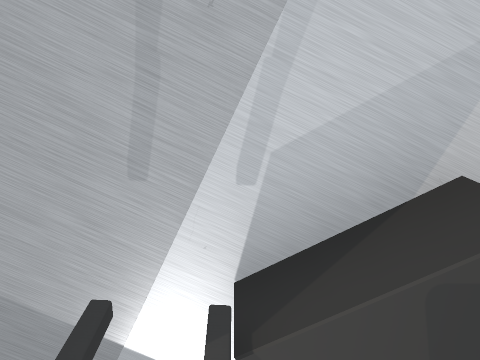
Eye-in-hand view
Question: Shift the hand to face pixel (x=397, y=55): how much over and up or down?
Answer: right: 8.7cm / up: 8.9cm

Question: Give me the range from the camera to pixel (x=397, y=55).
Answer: 12.8cm

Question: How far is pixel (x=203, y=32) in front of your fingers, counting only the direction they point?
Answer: 3.6cm

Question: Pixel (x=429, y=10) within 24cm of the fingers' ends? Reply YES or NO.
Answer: YES

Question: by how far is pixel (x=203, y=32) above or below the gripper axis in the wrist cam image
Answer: up: 9.7cm

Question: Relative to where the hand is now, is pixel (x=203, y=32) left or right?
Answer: right

